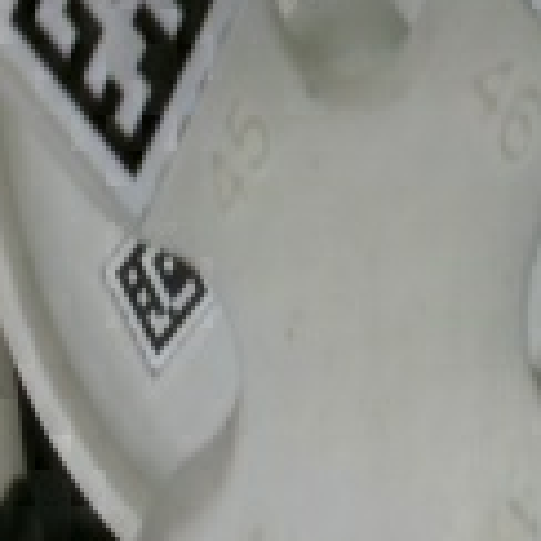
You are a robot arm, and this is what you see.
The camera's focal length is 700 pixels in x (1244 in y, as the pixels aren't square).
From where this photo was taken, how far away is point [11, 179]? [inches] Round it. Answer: 8
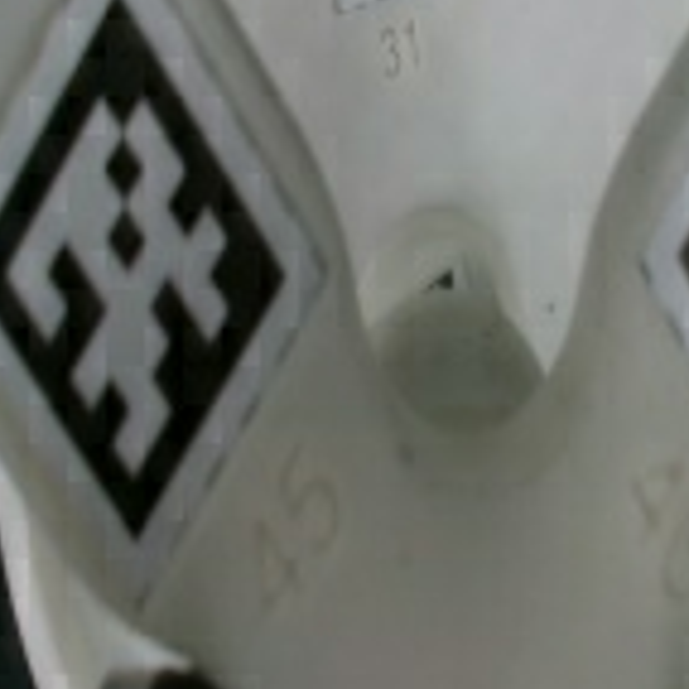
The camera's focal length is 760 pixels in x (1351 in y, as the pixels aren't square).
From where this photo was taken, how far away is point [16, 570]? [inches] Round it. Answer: 7
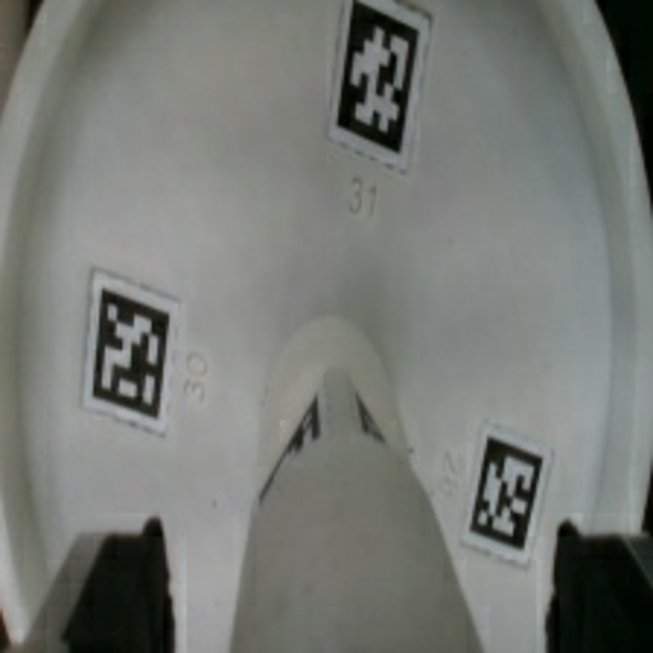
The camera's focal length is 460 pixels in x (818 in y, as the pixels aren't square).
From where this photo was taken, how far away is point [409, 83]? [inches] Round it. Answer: 5
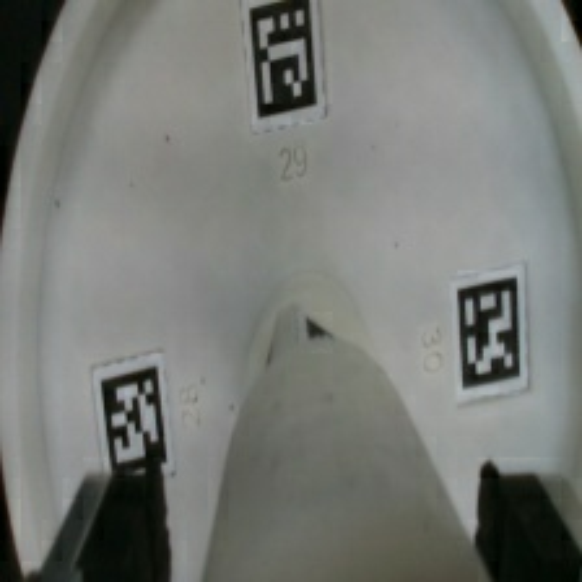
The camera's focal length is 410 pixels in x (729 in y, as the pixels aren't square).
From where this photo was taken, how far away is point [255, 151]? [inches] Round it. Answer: 5
